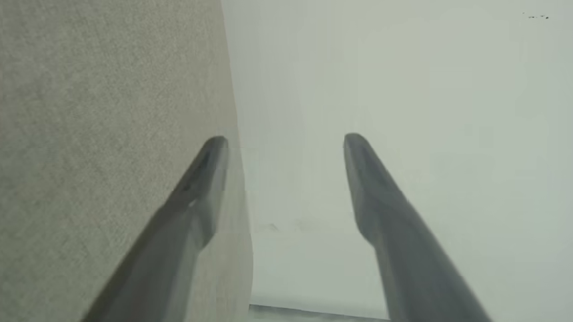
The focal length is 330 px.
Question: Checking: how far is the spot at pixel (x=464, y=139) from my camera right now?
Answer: That's 69.9 cm.

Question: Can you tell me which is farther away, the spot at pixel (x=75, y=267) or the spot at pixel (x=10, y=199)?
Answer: the spot at pixel (x=75, y=267)

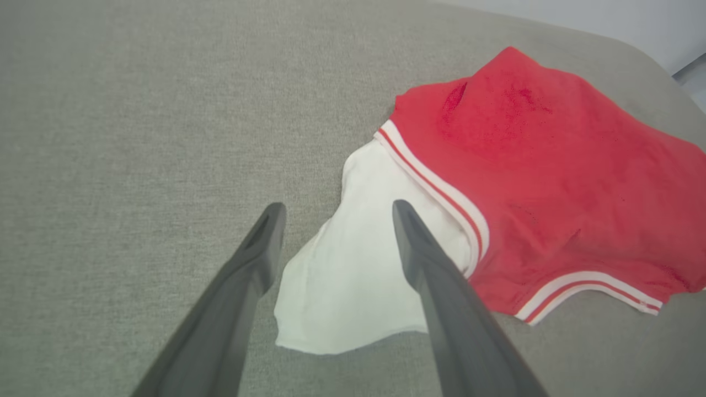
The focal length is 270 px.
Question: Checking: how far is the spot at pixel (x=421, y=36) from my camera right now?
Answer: That's 30.7 cm.

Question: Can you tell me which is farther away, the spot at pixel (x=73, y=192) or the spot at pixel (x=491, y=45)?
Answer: the spot at pixel (x=491, y=45)

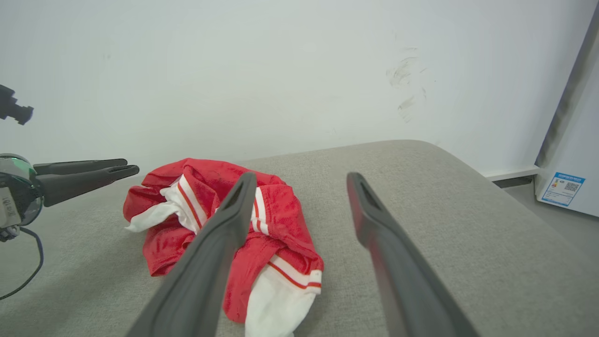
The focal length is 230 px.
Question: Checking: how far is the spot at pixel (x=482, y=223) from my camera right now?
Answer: That's 27.7 cm.

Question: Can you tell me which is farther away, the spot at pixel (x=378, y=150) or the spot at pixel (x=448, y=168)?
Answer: the spot at pixel (x=378, y=150)

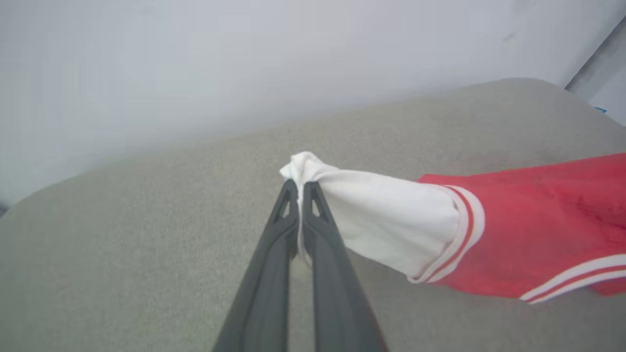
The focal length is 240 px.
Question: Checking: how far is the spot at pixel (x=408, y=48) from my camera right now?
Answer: That's 55.4 cm.

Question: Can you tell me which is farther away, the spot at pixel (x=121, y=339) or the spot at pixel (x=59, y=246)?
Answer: the spot at pixel (x=59, y=246)

